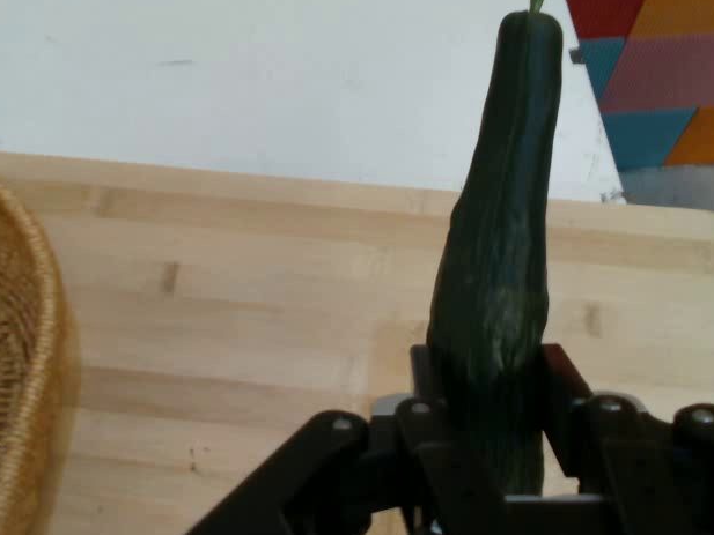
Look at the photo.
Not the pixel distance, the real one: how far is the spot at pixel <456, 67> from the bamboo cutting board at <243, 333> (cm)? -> 25.6 centimeters.
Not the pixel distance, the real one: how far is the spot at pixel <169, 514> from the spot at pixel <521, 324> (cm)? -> 26.3 centimeters.
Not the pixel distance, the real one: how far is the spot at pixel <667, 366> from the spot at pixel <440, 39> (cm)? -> 28.8 centimeters.
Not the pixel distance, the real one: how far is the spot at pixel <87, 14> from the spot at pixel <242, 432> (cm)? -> 37.6 centimeters.
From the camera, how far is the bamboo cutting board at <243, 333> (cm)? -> 41.2 centimeters.
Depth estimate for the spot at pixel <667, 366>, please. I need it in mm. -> 394 millimeters.
